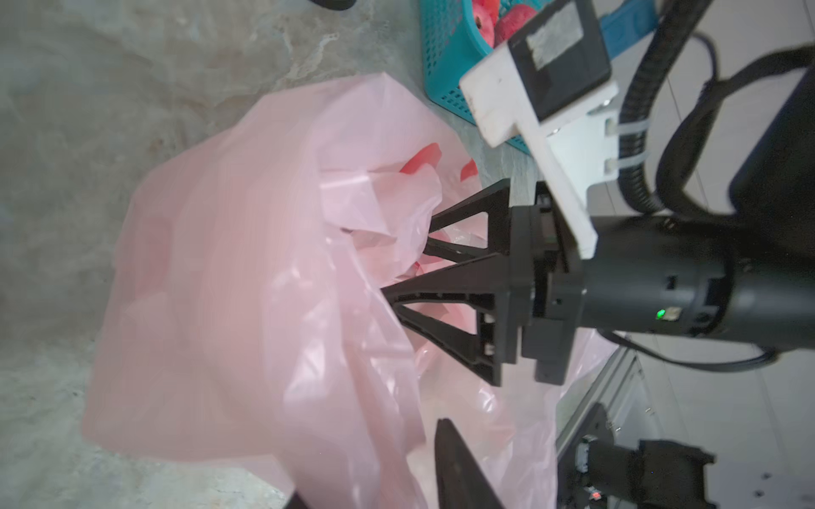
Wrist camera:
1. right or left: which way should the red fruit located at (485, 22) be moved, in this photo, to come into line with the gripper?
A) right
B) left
B)
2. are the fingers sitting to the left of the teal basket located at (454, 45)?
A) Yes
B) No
A)
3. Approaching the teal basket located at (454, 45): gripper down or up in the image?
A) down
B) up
B)
